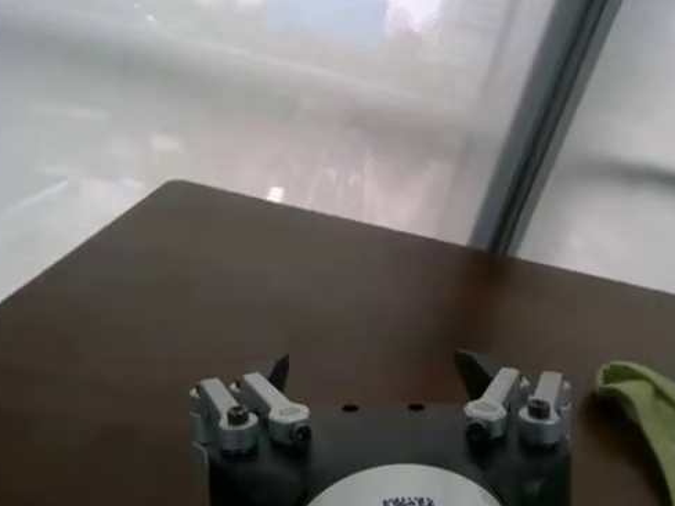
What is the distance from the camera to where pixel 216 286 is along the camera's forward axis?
478mm

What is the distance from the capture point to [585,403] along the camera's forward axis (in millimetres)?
399

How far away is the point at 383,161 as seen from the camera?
763 mm

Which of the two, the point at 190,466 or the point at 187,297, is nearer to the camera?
the point at 190,466

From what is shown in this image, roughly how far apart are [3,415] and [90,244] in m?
0.25

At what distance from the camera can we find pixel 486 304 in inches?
20.70

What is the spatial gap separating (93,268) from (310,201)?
1.298 ft

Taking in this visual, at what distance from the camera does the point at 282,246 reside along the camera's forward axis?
0.58 meters

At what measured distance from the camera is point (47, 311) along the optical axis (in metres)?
0.40

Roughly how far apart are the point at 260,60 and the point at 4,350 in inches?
20.73

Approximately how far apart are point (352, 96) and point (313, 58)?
0.265ft

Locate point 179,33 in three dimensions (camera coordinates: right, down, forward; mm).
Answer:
(-237, -329, 691)

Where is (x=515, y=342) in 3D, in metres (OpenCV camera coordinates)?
(0.187, 0.093, 0.468)

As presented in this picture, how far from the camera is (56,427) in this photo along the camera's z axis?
30.1 centimetres

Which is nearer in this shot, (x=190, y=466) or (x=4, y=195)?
(x=190, y=466)

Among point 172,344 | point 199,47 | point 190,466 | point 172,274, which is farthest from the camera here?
point 199,47

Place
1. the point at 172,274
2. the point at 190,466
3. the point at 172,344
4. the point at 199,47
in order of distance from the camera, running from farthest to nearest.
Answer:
the point at 199,47, the point at 172,274, the point at 172,344, the point at 190,466

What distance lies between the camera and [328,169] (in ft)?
2.53

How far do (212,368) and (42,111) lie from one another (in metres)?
0.62

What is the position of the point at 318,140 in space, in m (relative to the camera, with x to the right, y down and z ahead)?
(-0.030, -0.185, 0.752)

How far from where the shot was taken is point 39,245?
84.3cm

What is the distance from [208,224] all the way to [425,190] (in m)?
0.37

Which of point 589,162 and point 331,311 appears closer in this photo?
point 331,311
